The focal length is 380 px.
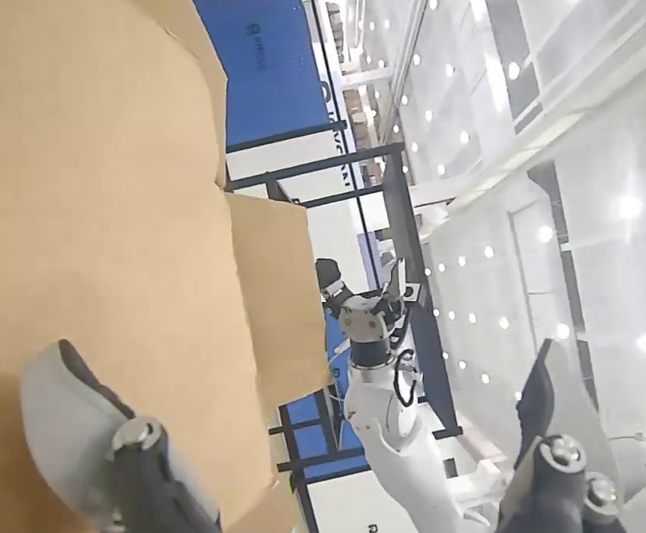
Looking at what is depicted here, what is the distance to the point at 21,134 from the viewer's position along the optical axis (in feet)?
0.447

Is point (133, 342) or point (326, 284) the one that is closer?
point (133, 342)

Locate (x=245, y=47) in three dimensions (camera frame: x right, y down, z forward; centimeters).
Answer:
(-61.0, -172.6, 331.0)

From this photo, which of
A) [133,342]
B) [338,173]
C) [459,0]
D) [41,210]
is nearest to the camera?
[41,210]

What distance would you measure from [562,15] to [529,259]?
2873 mm

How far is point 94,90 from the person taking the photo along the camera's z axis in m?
0.183

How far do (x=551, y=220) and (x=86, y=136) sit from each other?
586.8 cm

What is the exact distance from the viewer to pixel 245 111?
3.293 meters

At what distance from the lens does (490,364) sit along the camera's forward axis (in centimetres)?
589.0

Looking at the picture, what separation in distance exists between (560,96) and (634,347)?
3039 mm

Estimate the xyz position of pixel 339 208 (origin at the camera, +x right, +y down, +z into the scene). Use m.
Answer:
(0.140, -0.471, 3.245)

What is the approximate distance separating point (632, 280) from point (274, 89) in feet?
14.337

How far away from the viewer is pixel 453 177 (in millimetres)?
5780

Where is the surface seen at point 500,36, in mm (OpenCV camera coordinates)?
(2183, -2832, 4844)

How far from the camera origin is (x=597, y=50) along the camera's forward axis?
4.078 m

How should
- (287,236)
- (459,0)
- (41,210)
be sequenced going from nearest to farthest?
(41,210) → (287,236) → (459,0)

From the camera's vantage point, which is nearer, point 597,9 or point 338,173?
point 338,173

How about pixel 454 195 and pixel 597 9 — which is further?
pixel 454 195

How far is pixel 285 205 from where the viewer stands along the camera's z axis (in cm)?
47.3

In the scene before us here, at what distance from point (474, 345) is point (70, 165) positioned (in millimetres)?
6491

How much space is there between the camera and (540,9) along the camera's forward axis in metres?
4.375

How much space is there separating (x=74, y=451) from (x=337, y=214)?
3194mm

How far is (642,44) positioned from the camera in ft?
12.428
